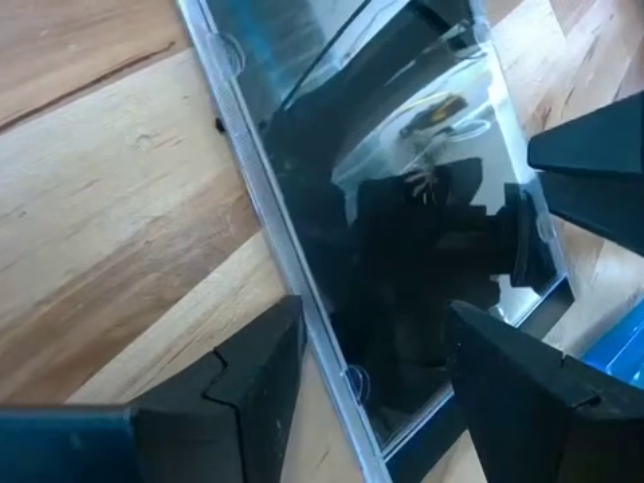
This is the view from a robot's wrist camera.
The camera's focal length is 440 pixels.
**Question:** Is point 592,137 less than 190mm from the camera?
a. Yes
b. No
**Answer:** a

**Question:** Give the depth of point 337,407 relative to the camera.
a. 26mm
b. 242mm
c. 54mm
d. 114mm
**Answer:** d

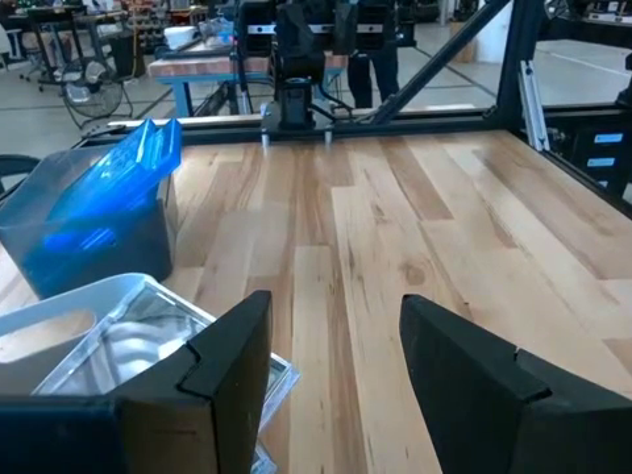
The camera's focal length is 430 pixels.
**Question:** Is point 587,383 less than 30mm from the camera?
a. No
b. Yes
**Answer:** a

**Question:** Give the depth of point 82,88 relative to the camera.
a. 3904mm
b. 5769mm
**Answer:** a

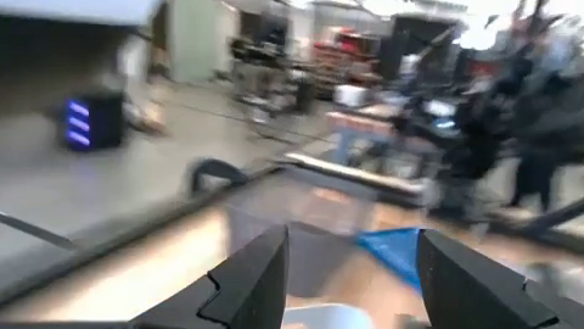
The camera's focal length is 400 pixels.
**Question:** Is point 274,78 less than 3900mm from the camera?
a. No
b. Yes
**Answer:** a

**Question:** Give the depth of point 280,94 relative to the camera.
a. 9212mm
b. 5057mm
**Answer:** b

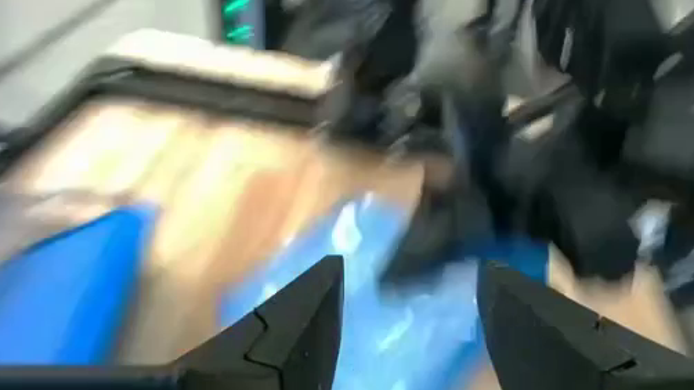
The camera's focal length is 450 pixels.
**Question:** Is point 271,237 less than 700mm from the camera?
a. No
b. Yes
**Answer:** b

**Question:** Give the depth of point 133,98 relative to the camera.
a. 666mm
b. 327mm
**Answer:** a

